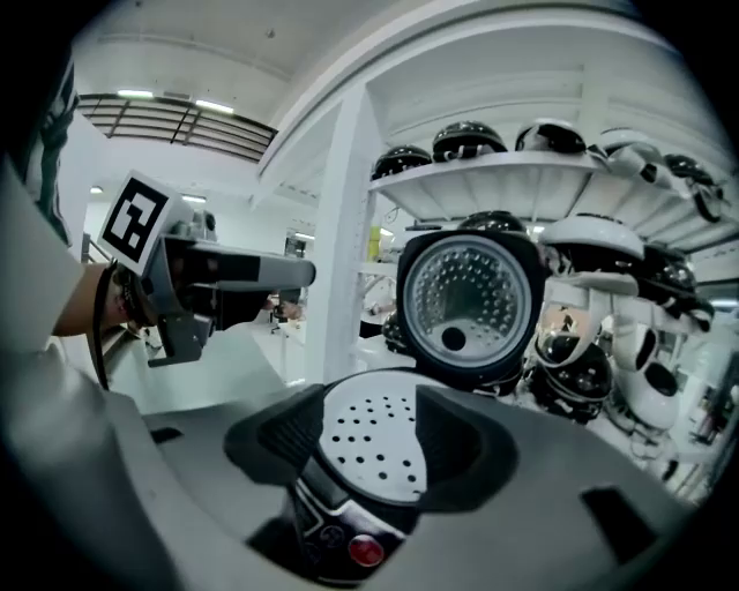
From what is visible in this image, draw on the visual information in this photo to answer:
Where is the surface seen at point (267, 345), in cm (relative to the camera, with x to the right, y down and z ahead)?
(-174.2, 79.9, 262.2)

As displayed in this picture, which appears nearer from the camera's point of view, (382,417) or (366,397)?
(382,417)

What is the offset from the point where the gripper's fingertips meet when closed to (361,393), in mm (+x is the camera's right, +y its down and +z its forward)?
(-10, 120, 187)

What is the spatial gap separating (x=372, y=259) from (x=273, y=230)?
155.13 inches

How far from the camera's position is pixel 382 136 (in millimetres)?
865

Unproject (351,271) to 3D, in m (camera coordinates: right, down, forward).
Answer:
(-0.101, -0.135, 0.884)

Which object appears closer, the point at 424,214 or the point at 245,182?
the point at 424,214

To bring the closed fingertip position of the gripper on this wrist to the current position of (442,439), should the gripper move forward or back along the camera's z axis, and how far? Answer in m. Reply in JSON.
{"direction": "back", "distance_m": 0.041}

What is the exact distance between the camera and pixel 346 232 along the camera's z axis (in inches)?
32.72

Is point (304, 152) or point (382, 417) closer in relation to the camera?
point (382, 417)

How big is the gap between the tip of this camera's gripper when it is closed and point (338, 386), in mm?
192

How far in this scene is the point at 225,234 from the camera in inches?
117.75

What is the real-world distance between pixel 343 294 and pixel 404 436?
2.394 feet

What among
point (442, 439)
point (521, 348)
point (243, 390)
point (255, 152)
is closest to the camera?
point (442, 439)

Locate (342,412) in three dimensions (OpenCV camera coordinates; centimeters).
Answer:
(-4.8, 18.9, 25.5)

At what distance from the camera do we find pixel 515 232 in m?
0.440

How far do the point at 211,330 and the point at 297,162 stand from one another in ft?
7.583

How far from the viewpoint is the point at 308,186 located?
264.1 cm

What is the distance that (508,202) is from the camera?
26.84 inches

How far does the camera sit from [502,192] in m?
0.614

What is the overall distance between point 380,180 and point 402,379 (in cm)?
84.1

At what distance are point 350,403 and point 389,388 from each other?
8.2 centimetres

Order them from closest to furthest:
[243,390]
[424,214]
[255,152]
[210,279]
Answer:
[210,279] < [424,214] < [243,390] < [255,152]

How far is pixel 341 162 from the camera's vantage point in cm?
78.7

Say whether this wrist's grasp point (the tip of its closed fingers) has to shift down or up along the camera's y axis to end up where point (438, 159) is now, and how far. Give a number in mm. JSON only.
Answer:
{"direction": "up", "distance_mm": 579}

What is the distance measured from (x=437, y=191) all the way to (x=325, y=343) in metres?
0.956

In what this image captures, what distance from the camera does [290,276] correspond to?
12.1cm
